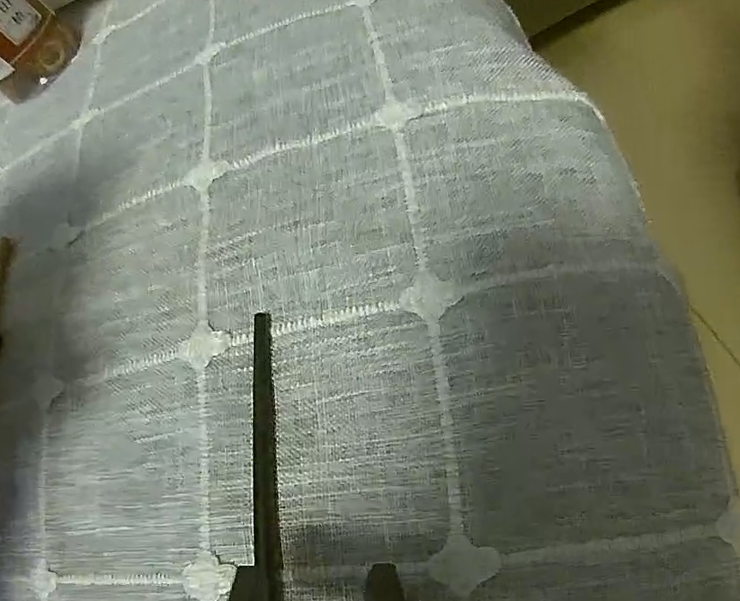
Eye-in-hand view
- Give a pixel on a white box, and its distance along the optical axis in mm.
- can't see any white box
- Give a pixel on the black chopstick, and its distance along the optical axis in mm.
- x=263, y=438, 147 mm
